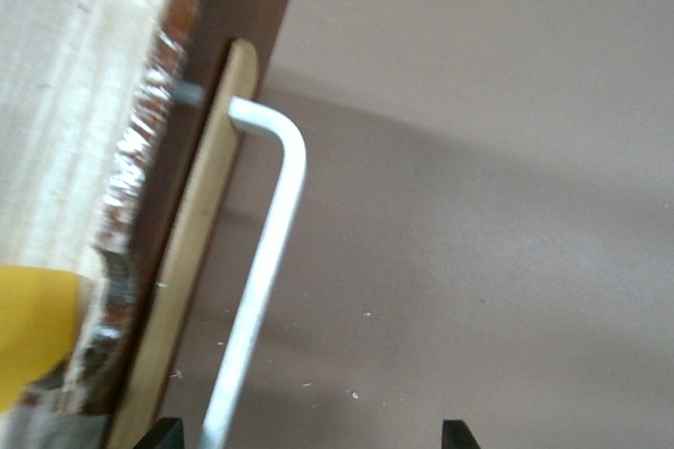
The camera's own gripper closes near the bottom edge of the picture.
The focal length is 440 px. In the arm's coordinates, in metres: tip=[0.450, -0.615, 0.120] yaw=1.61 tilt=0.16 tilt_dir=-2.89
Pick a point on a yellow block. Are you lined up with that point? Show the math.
Yellow block: pixel (25, 306)
Where the gripper would land: (332, 381)
Offset right in the image ≈ -0.107 m
Offset up in the image ≈ 0.052 m
Image right, in the arm's axes = (cos(yaw), sin(yaw)) = (cos(1.61), sin(1.61)) = (-0.039, 0.999)
Image up, in the arm's axes = (-sin(yaw), cos(yaw)) = (-0.999, -0.039)
Move = offset right · image right + offset up · image up = -0.107 · (-0.039, 0.999) + 0.052 · (-0.999, -0.039) = (-0.048, -0.109) m
Goal = tip + move = (0.450, -0.615) + (-0.048, -0.109) = (0.402, -0.724) m
Distance to move = √((-0.048)² + (-0.109)²) = 0.119 m
Lined up (within 0.02 m)? 0.119 ≥ 0.02, so no
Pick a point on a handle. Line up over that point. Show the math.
Handle: pixel (252, 118)
Where the gripper would land: (332, 381)
Offset right in the image ≈ -0.016 m
Offset up in the image ≈ 0.116 m
Image right, in the arm's axes = (cos(yaw), sin(yaw)) = (cos(1.61), sin(1.61)) = (-0.039, 0.999)
Image up, in the arm's axes = (-sin(yaw), cos(yaw)) = (-0.999, -0.039)
Move = offset right · image right + offset up · image up = -0.016 · (-0.039, 0.999) + 0.116 · (-0.999, -0.039) = (-0.115, -0.021) m
Goal = tip + move = (0.450, -0.615) + (-0.115, -0.021) = (0.335, -0.636) m
Distance to move = √((-0.115)² + (-0.021)²) = 0.117 m
Lined up to begin with (within 0.02 m)? 0.117 ≥ 0.02, so no
